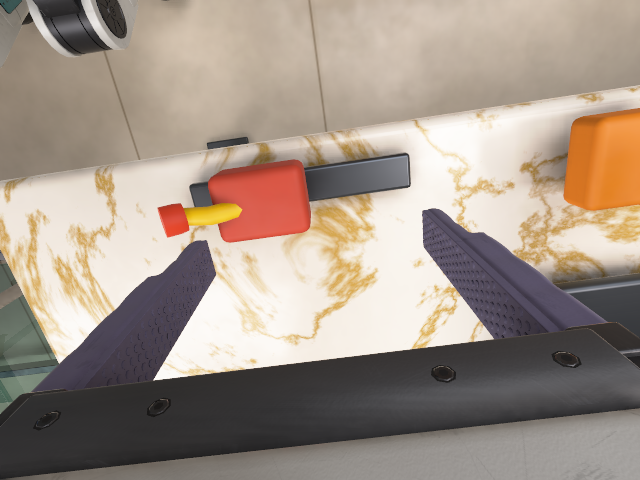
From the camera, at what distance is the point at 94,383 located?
10.1 cm

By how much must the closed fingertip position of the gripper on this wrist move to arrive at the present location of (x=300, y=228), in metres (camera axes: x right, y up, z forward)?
(-0.014, 0.012, 0.085)

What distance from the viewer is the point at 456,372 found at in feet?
0.23

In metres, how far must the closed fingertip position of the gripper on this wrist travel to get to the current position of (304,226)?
0.09

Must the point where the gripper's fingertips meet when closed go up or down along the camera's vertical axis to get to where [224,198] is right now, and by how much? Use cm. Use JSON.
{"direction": "up", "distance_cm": 3.6}

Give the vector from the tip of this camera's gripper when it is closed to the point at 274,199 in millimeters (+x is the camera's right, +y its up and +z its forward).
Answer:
(-35, 36, 75)

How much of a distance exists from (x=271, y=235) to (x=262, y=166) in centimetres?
5.9

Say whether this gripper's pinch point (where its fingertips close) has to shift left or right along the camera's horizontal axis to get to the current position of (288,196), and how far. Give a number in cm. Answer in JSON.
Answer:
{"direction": "left", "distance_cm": 2.4}

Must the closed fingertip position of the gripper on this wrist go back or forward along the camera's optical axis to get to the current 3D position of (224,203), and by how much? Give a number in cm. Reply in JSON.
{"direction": "forward", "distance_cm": 7.6}

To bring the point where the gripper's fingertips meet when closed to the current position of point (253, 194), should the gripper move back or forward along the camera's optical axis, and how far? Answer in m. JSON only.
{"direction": "forward", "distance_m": 0.074}

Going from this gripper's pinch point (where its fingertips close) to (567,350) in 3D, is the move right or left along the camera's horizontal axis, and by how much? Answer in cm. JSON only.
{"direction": "right", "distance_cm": 5.3}

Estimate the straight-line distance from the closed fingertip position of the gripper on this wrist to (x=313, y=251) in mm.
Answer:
179

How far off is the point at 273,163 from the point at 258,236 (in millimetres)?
65

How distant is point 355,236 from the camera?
1.249ft

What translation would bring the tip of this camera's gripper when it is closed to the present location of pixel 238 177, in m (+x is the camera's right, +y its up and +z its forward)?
(-0.064, 0.053, 0.070)

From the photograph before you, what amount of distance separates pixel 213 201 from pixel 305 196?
0.08 meters

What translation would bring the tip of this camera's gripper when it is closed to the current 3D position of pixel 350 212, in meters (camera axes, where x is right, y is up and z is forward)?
(0.035, 0.032, 0.162)

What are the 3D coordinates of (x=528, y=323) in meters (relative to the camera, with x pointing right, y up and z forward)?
(0.061, -0.024, 0.100)

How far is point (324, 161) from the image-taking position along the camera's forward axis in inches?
13.82

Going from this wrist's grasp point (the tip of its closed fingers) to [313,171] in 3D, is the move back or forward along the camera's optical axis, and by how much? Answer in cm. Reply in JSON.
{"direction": "forward", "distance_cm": 12.6}
